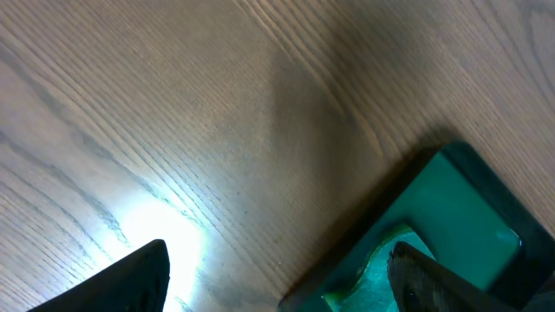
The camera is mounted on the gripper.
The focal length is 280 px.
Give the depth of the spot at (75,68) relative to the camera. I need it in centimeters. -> 25.9 centimeters
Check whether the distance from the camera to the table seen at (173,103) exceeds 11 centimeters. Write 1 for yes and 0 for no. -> 1
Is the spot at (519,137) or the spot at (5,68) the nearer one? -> the spot at (5,68)
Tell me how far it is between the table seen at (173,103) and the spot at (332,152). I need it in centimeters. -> 16.7 centimeters
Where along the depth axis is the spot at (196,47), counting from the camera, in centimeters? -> 27.4 centimeters
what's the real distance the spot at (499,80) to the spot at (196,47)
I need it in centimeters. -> 34.0 centimeters
